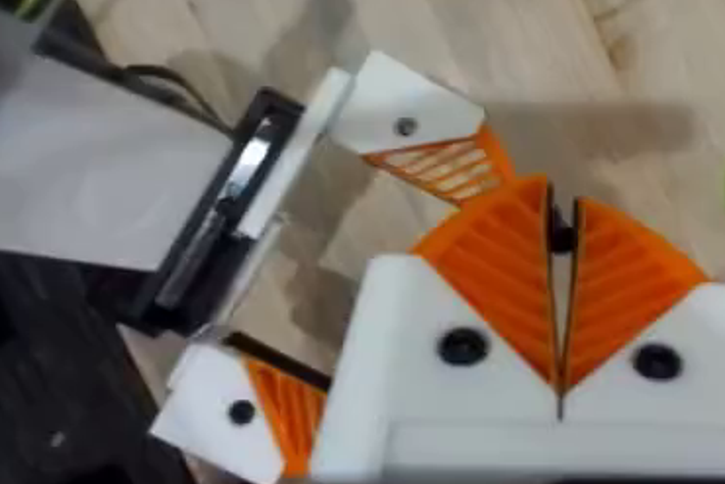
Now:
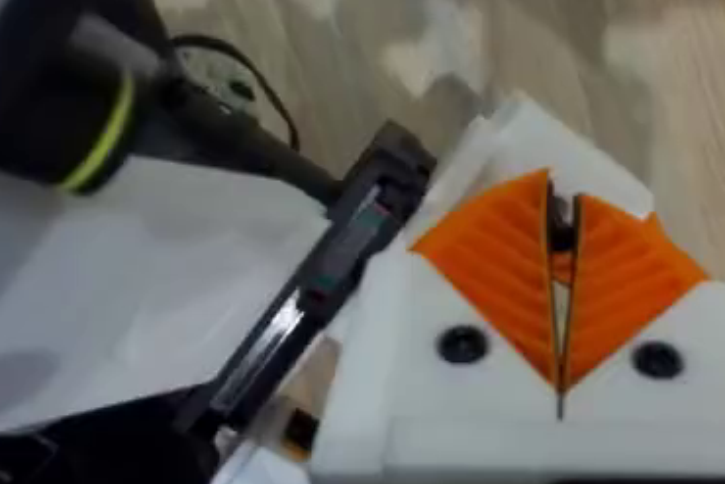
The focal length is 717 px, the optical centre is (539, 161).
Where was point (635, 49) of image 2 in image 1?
[514, 66]
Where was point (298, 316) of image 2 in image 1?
[210, 211]
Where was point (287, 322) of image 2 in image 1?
[201, 216]
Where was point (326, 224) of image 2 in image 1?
[226, 141]
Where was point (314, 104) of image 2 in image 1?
hidden
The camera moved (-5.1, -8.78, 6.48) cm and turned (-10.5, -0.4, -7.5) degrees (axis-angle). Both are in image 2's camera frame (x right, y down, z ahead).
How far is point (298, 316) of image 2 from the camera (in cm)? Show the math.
Same point in image 1: (210, 211)
Lens distortion: small
Without the rotation = (210, 211) rotated by (10.5, 0.4, 7.5) degrees = (218, 36)
Parallax in y = 36 - 316 = -280 px
Pixels from centre = 36 - 161 = -125 px
Depth = (focal length * move down - pixels from centre * move ahead) / parallax = (717 * (-8.78) - (-125) * 6.48) / (-280) = (-6295.26 - (-810)) / (-280) = -5485.26 / (-280) = 19.6 cm
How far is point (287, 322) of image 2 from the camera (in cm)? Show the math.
Same point in image 1: (201, 216)
Lens distortion: small
Without the rotation = (201, 216) rotated by (10.5, 0.4, 7.5) degrees = (209, 40)
Parallax in y = 40 - 322 = -282 px
Pixels from centre = 40 - 161 = -121 px
Depth = (focal length * move down - pixels from centre * move ahead) / parallax = (717 * (-8.78) - (-121) * 6.48) / (-282) = (-6295.26 - (-784.08)) / (-282) = -5511.18 / (-282) = 19.5 cm
